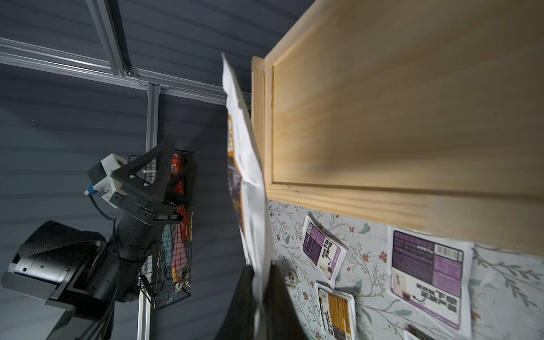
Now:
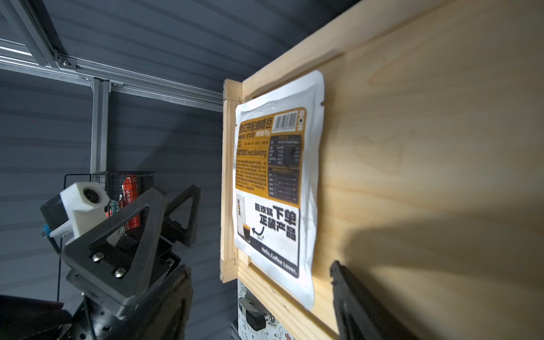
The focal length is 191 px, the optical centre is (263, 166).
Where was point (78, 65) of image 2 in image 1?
[138, 73]
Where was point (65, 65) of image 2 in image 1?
[129, 74]
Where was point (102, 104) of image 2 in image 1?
[154, 103]
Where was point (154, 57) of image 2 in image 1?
[193, 63]
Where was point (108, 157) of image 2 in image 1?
[158, 145]
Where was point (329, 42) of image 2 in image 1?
[310, 21]
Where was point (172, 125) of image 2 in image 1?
[205, 120]
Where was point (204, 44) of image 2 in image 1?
[232, 49]
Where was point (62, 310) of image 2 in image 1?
moved
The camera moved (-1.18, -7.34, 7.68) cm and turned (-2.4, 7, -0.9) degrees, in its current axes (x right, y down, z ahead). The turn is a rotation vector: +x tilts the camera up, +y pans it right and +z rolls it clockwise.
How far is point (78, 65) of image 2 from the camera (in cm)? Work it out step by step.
Match in image 1: (138, 73)
Lens distortion: small, but non-square pixels can throw off triangulation
Depth ≈ 45.0 cm
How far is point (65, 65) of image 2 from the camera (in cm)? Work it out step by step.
Match in image 1: (129, 74)
Lens distortion: small, but non-square pixels can throw off triangulation
Depth ≈ 43.6 cm
